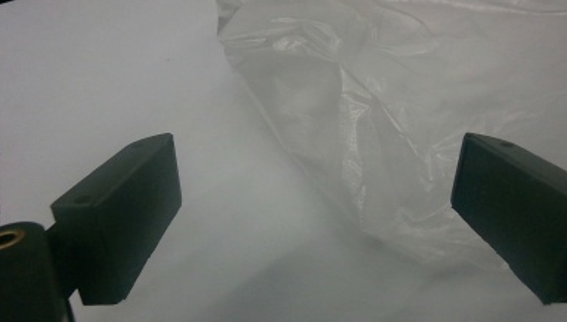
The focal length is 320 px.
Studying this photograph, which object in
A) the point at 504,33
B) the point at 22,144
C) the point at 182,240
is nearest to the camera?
the point at 504,33

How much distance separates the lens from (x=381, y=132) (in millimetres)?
115

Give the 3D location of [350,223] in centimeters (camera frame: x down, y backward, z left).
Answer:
(2.4, -12.5, -2.6)

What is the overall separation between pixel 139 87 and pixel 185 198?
0.313 ft

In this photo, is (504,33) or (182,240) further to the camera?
(182,240)

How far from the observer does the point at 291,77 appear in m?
0.139

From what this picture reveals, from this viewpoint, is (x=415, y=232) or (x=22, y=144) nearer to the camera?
(x=415, y=232)

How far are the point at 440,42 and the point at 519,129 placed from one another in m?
0.051

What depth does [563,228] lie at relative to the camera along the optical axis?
6.0 cm

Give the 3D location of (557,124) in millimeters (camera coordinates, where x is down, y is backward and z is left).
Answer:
(-14, -120, -107)

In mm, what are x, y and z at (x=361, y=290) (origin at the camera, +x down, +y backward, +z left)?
(44, -109, -26)

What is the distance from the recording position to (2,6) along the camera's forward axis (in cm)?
30.3

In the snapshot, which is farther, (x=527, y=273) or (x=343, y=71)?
(x=343, y=71)

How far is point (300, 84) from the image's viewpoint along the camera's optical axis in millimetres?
139

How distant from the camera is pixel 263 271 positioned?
117 millimetres

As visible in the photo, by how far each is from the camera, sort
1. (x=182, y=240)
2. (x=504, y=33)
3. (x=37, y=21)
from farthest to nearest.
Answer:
1. (x=37, y=21)
2. (x=182, y=240)
3. (x=504, y=33)

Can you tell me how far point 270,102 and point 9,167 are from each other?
137 millimetres

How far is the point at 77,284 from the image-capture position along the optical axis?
0.067 m

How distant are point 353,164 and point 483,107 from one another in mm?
63

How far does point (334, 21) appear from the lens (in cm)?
13.0

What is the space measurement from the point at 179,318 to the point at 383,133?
9.6 centimetres

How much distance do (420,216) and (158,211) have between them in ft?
0.289

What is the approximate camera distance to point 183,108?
0.181m
